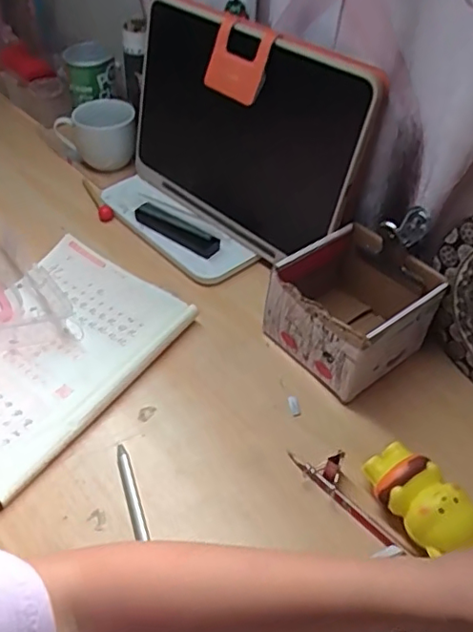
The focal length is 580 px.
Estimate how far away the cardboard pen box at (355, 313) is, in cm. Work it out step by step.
Edges: (288, 257), (406, 360)
Physical span ~ 14.3 cm
Span in pixels = sqrt((406 - 288)**2 + (360 - 257)**2) = 157 px
Depth = focal length * physical span / span in pixels = 580 * 14.3 / 157 = 52.8 cm
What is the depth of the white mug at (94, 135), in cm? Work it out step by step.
Edges: (53, 130), (136, 130)
Physical span ~ 11.1 cm
Span in pixels = 136 - 53 = 83 px
Depth = focal length * physical span / span in pixels = 580 * 11.1 / 83 = 77.6 cm
